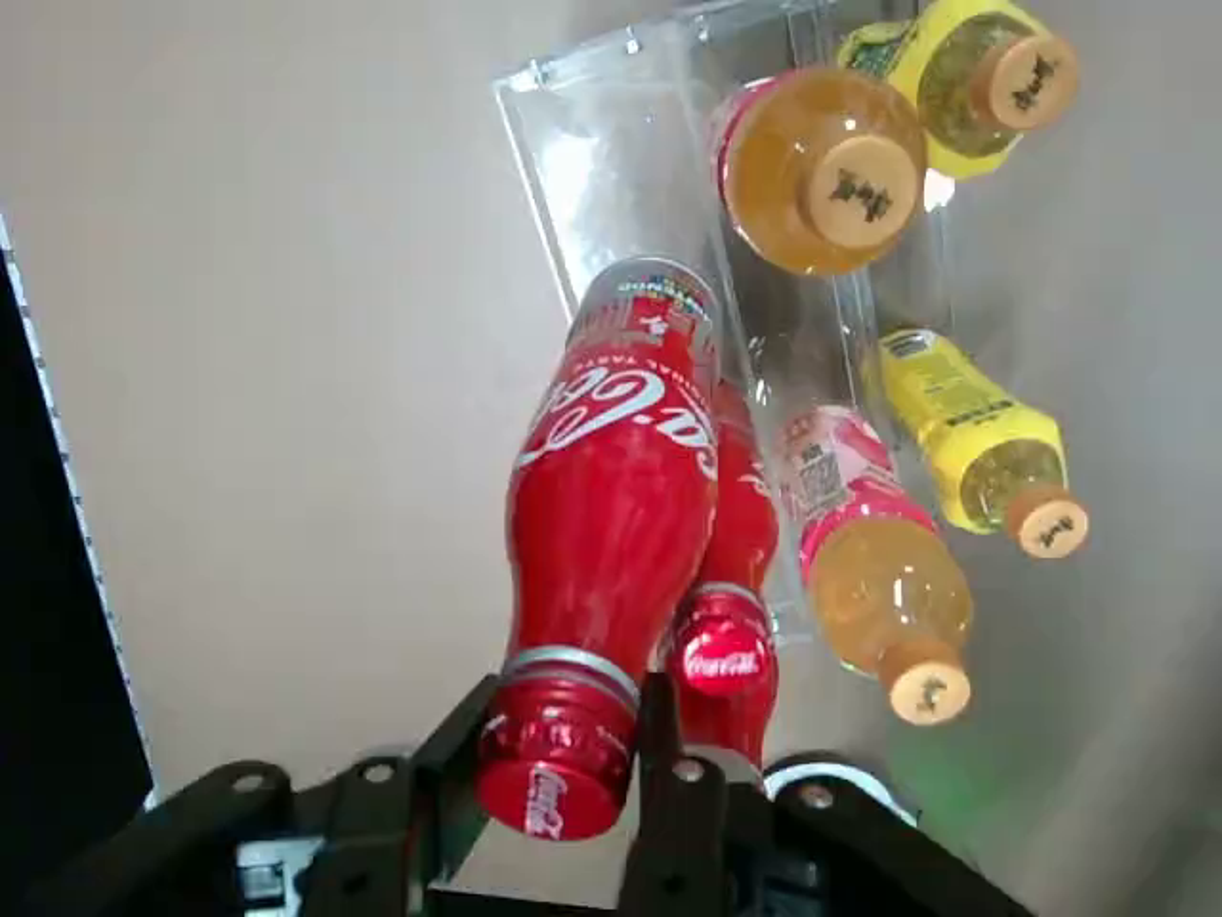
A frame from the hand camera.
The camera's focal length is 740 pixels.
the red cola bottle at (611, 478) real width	4 cm
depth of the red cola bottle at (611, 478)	16 cm
